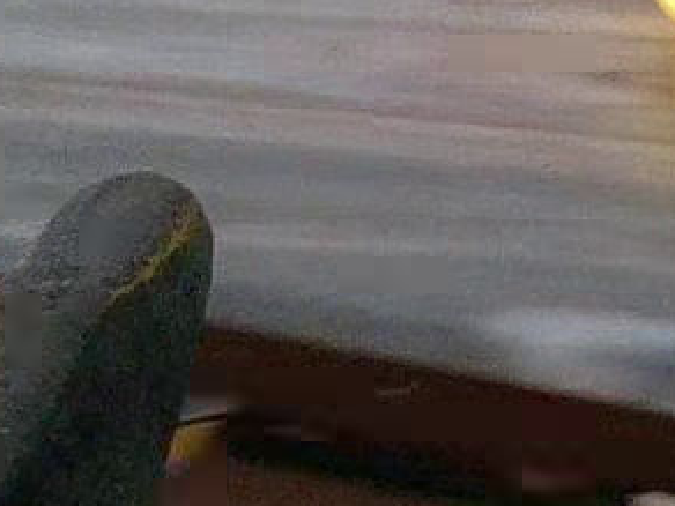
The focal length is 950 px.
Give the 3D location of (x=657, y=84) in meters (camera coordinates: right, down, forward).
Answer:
(0.100, -0.053, 0.282)

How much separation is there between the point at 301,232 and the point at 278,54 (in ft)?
0.300

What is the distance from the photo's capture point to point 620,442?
20.6 cm

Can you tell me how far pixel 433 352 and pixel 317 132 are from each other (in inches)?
3.12

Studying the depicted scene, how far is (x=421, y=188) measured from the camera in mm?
241

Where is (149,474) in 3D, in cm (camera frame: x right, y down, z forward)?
(-1.6, 1.9, 8.6)

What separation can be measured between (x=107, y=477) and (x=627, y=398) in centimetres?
14.9

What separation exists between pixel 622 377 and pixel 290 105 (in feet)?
0.415

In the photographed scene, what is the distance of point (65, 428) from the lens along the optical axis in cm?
6.7

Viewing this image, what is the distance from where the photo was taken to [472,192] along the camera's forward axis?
238 millimetres

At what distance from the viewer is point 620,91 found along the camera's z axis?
0.278m

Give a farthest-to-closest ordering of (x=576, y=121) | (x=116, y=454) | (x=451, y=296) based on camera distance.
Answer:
(x=576, y=121), (x=451, y=296), (x=116, y=454)

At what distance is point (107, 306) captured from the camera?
7.4cm

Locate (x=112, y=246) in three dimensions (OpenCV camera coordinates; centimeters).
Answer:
(-1.9, -0.1, 8.3)

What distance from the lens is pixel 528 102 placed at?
27.4 centimetres

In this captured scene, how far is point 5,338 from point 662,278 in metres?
0.171

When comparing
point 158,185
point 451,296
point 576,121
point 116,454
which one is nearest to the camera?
point 116,454

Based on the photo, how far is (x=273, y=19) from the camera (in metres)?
0.317

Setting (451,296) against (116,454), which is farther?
(451,296)

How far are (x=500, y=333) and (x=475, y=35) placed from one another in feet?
0.451

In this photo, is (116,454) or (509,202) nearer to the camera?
(116,454)

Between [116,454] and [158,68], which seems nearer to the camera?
[116,454]

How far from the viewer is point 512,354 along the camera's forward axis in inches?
8.09
